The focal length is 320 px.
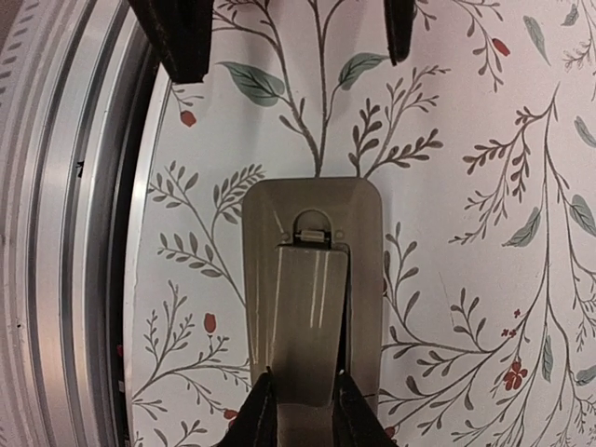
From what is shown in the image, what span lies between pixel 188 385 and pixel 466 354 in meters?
0.125

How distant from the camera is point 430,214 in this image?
122mm

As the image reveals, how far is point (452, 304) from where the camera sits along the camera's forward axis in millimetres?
121

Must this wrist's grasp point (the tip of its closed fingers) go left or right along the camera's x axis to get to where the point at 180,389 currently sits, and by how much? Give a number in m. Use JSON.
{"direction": "left", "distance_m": 0.056}

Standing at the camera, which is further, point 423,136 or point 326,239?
point 423,136

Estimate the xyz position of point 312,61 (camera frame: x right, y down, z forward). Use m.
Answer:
(0.005, -0.068, 0.125)

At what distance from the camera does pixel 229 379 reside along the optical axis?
0.124 metres

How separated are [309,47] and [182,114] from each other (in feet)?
0.205

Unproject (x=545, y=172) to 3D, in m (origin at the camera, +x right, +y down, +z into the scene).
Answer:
(0.117, -0.023, 0.120)

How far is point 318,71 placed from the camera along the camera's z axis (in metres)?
0.125

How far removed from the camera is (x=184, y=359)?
125mm

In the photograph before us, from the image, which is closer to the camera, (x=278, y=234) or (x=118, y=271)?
(x=278, y=234)

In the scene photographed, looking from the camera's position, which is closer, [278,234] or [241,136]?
[278,234]

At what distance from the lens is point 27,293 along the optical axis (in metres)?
0.129

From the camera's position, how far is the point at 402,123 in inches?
4.84

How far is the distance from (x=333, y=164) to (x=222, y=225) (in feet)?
0.166

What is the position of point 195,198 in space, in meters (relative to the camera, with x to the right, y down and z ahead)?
(-0.043, -0.009, 0.126)

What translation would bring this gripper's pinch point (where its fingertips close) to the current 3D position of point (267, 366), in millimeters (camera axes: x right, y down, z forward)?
(-12, -3, 8)

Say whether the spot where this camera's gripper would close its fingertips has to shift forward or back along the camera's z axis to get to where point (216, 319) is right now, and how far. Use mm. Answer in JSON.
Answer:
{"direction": "forward", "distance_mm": 31}

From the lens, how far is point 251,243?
105 mm

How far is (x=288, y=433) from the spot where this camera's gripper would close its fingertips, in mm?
27

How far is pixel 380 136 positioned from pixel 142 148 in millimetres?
104

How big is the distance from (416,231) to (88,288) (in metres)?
0.153

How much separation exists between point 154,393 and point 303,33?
180mm

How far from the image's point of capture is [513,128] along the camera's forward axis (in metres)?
0.121
